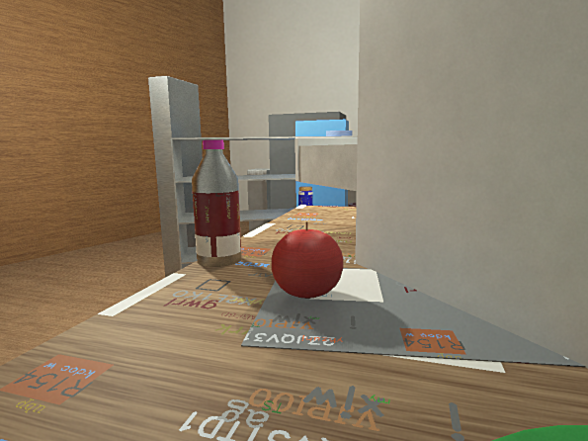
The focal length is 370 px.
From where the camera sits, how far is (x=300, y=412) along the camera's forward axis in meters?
0.242

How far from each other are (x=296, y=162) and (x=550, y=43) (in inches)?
18.89

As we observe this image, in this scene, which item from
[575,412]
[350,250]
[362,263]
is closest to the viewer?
[575,412]

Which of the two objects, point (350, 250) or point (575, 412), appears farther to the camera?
point (350, 250)

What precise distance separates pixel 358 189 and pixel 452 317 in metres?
0.223

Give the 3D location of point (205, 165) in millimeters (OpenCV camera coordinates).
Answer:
(-127, -78, 531)

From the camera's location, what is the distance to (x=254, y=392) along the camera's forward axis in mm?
263

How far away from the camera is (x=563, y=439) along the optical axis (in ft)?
0.646

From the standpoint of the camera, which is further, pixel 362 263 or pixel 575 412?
pixel 362 263

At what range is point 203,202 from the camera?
530 millimetres

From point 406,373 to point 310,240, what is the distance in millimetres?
164

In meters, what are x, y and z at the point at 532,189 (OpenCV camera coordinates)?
(0.199, -0.026, 0.311)

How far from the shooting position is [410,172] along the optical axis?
0.435 metres

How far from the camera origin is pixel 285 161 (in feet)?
8.883

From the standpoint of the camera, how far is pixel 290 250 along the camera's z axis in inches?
15.56

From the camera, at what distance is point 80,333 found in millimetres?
351

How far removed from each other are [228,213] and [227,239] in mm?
39

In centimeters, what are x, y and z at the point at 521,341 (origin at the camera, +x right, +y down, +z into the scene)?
(19.8, 10.5, 32.4)

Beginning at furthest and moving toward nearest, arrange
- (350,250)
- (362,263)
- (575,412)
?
(350,250) → (362,263) → (575,412)

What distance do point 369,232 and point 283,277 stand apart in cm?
17.2

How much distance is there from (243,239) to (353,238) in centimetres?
20.8

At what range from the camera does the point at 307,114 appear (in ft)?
8.516
